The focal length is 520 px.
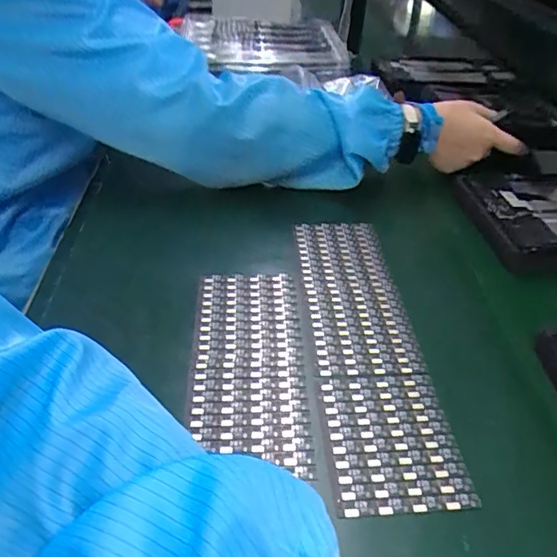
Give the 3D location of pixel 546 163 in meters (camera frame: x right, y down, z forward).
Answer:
(0.345, -0.148, 0.674)

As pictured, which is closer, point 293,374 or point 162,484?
point 162,484

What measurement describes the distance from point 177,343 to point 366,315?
152 millimetres

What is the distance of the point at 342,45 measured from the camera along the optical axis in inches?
33.93

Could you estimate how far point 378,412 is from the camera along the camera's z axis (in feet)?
1.148

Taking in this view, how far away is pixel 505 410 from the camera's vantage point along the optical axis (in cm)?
35.8

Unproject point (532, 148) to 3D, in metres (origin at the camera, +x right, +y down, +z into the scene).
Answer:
(0.307, -0.157, 0.632)

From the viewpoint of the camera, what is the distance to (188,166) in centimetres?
54.9

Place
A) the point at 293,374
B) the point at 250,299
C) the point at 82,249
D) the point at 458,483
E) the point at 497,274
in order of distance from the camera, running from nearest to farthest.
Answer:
the point at 458,483 < the point at 293,374 < the point at 250,299 < the point at 82,249 < the point at 497,274

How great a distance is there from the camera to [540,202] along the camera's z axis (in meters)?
0.541

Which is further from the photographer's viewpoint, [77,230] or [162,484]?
[77,230]

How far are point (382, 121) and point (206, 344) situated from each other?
30.2 cm

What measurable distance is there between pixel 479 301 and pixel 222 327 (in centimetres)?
30.4

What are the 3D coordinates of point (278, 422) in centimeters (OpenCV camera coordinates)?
(0.0, 9.4, 34.4)

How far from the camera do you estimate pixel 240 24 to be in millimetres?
965

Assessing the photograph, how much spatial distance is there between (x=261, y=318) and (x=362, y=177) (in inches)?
8.65

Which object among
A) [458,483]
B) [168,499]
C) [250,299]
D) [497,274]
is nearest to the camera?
[168,499]

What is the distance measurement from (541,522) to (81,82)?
551mm

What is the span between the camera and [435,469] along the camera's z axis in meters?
0.317

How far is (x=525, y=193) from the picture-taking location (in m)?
0.563

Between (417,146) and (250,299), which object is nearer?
(250,299)

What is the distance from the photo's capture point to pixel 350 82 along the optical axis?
77.5 cm

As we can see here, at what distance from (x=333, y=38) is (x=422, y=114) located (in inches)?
16.32
